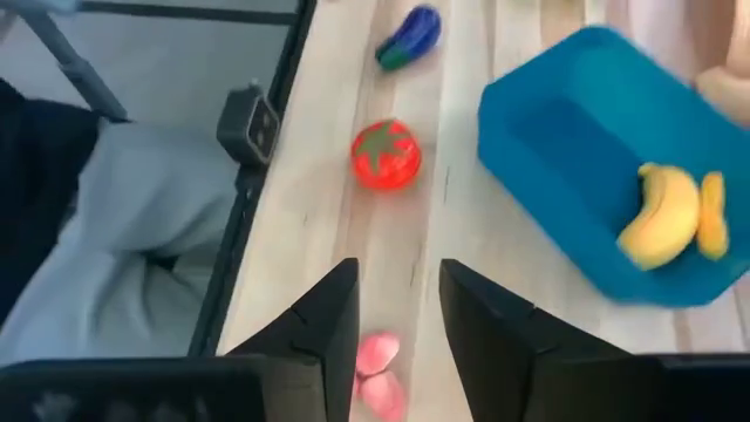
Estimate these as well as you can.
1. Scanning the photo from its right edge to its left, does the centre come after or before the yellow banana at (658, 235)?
After.
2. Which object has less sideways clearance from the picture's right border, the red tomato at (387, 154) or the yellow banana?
The yellow banana.
